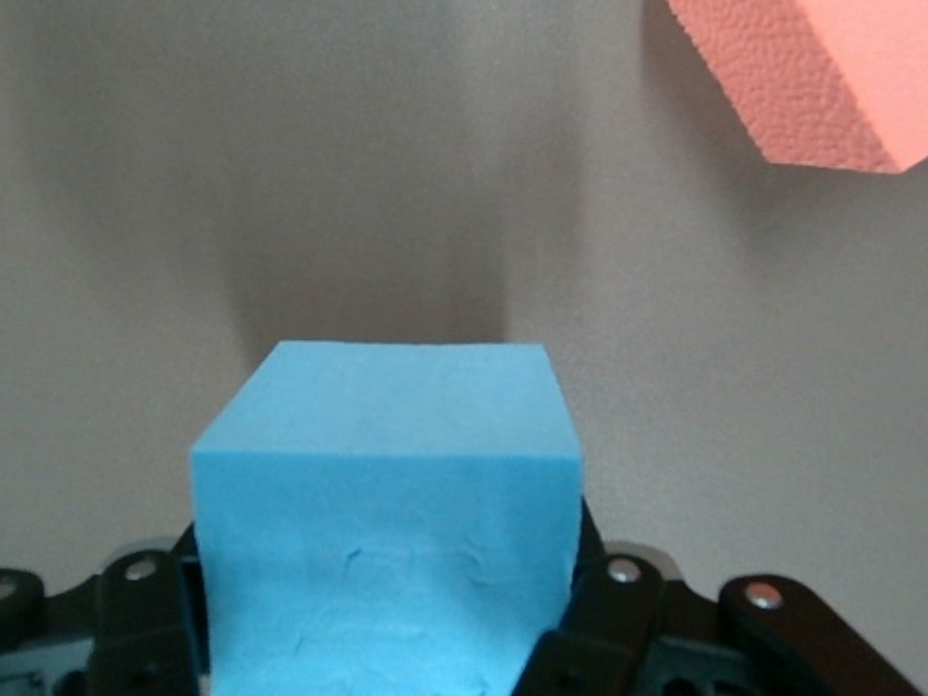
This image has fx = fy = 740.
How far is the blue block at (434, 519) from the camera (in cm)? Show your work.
Real size ≈ 5.8 cm
Endpoints: (196, 519), (579, 519)
Size in pixels = 579 - 196 = 383 px
Depth = focal length · real size / size in pixels = 740 · 5.8 / 383 = 11.2 cm
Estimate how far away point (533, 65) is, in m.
0.191
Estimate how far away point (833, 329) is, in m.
0.202
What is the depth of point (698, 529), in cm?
21.0
